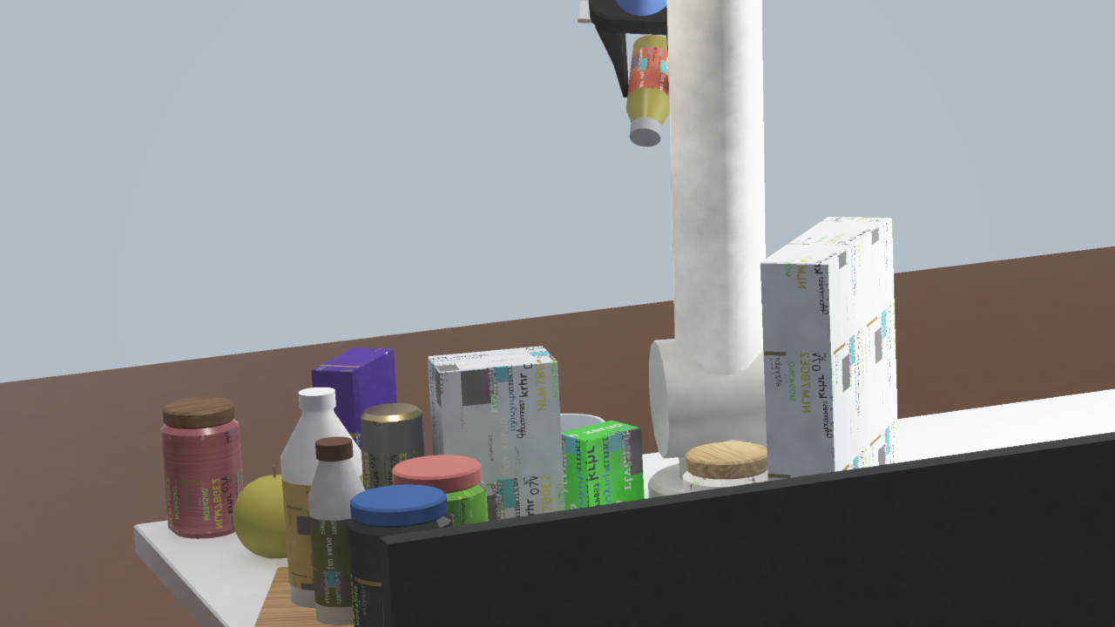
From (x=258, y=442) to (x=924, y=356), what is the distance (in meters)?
1.459

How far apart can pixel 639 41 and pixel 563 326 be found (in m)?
4.281

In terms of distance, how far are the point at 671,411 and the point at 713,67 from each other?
30.5 cm

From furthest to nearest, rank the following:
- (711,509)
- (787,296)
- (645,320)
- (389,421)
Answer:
(645,320) → (389,421) → (787,296) → (711,509)

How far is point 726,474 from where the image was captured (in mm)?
2709

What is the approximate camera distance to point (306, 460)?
267.7 centimetres

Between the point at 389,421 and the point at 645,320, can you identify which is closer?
the point at 389,421

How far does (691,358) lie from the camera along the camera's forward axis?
286.3cm

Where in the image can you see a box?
[503,425]

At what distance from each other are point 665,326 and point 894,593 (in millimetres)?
5132

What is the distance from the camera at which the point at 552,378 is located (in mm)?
2772

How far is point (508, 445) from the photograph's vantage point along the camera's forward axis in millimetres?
2776

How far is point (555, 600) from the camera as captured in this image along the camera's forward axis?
7.163 feet

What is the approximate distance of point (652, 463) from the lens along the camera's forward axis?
3.113 m

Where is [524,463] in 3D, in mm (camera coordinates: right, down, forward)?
(-28, 127, 2782)

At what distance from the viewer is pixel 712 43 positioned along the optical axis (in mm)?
2764

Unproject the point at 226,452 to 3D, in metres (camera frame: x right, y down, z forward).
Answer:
(-0.295, 0.124, 2.920)

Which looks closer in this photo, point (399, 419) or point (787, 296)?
point (787, 296)
